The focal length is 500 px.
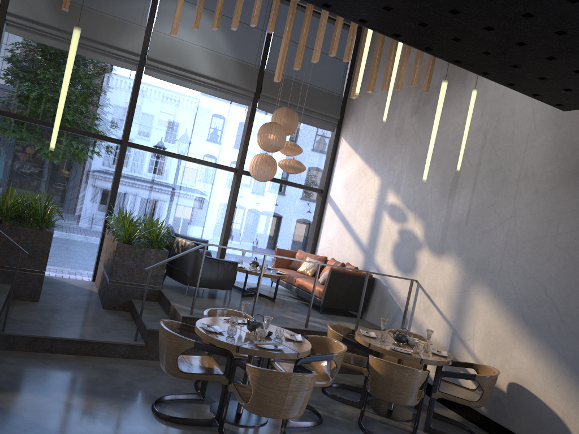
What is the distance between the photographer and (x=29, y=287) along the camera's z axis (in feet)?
20.6

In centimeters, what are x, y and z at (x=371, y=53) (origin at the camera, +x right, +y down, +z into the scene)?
(155, -310, 949)

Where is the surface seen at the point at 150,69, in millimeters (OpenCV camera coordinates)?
(-2341, -2483, 8421)

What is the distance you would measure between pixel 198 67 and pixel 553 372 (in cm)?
696

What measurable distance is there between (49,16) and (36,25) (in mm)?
247

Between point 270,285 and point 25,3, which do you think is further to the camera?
point 270,285

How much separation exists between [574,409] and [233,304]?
419cm

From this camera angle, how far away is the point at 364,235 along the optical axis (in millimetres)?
8525

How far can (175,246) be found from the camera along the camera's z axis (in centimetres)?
718

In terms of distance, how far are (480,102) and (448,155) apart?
2.67 ft

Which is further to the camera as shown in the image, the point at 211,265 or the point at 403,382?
the point at 211,265

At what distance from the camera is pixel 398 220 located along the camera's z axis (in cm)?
777

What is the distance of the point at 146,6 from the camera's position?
8302mm

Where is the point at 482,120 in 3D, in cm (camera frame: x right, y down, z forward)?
(253, -127, 659)

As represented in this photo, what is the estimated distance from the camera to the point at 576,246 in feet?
16.7

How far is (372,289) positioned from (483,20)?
723 centimetres

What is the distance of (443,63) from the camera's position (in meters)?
7.53

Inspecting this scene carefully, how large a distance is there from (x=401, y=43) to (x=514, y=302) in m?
3.25

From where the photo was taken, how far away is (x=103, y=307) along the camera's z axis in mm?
6659

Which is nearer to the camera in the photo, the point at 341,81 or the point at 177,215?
the point at 177,215

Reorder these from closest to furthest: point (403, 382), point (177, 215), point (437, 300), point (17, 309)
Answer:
point (403, 382) → point (17, 309) → point (437, 300) → point (177, 215)

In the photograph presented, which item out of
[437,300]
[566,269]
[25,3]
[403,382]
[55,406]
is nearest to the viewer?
[55,406]

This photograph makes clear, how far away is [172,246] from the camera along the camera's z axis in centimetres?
795
